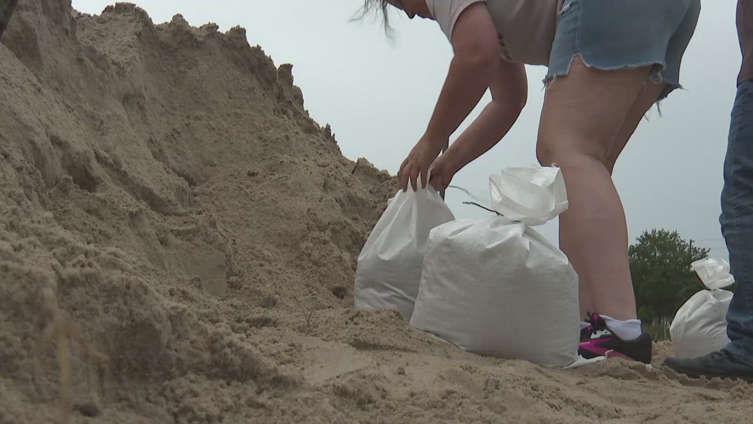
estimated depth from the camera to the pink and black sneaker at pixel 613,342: 289.4 centimeters
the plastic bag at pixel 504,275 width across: 38.2 centimeters
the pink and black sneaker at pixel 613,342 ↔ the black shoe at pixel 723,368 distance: 27.4 centimeters
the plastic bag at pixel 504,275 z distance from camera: 278.9 centimeters
